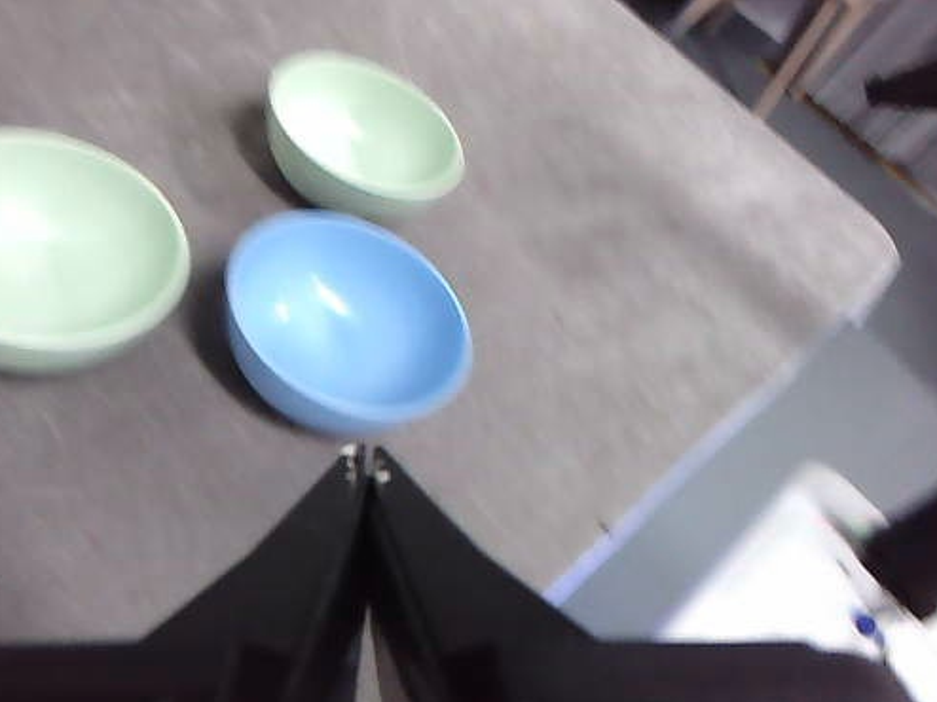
Keeping the gripper fixed, which way in the image must the green bowl at [29, 249] be moved to line up with it: left or right?
Right.

Would going 16 centimeters forward leave the gripper's fingertips short of the green bowl at [29, 249]?
Yep.

in the frame, does the blue bowl at [348, 331] sit left or right of the green bowl at [29, 249]?
Right.

